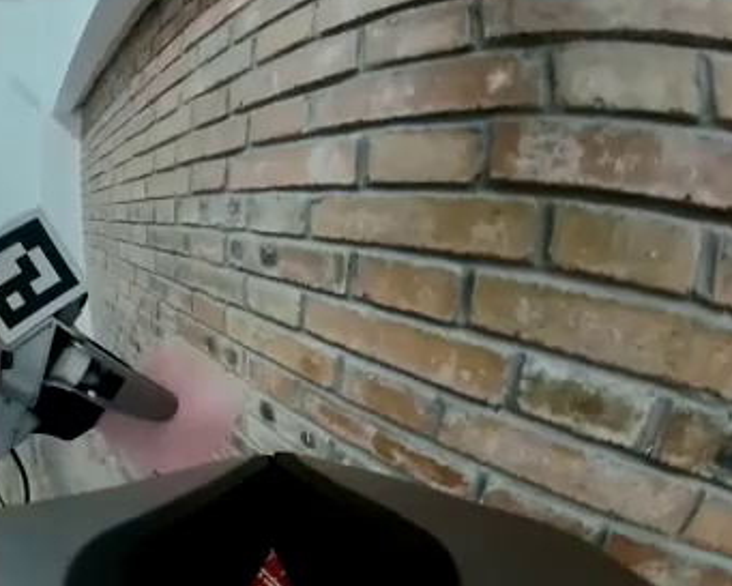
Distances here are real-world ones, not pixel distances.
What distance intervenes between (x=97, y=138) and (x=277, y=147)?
1.101m

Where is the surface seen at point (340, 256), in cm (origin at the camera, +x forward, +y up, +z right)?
(35.6, 4.0, -2.7)

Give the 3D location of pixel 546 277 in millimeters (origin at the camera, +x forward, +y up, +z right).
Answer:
(250, 12, 141)

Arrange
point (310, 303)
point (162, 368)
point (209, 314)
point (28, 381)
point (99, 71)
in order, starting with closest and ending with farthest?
point (28, 381) → point (162, 368) → point (310, 303) → point (209, 314) → point (99, 71)

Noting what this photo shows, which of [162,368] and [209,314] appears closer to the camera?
[162,368]

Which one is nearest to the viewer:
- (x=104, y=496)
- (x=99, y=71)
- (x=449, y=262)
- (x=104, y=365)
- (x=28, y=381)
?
(x=104, y=496)

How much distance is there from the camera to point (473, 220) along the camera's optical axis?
27.6cm

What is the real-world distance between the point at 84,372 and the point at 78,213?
5.329 ft

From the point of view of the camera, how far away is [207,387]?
25.3 cm

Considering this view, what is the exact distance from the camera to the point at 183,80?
0.502m

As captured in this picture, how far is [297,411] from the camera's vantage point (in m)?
0.429

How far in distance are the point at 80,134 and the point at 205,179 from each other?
4.482 feet

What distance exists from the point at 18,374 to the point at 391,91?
1.232 ft

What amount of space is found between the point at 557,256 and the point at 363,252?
0.583 feet

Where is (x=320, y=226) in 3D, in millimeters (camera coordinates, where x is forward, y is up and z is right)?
(367, 77, -50)

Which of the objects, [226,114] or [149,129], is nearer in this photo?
[226,114]

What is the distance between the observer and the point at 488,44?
0.787 feet

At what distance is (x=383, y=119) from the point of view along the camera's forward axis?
0.305 m

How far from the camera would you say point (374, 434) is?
35.9 cm

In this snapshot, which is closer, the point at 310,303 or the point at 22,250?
the point at 22,250

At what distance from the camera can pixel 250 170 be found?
42.3cm

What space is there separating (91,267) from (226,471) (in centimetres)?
159.5

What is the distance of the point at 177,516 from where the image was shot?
0.173 feet
